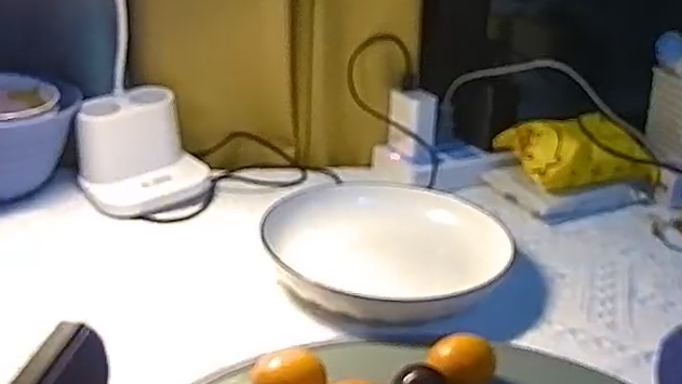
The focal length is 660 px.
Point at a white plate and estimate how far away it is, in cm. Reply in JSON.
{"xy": [392, 254], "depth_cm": 48.2}
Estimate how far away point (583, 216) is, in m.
0.580
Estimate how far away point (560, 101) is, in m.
0.665
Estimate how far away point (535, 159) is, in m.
0.595
